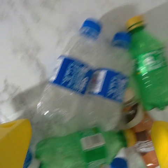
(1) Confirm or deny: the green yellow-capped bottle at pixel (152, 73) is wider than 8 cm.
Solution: no
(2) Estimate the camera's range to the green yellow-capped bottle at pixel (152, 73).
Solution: The depth is 21.4 cm.
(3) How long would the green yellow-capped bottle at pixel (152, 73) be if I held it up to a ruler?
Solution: It measures roughly 16.1 cm.
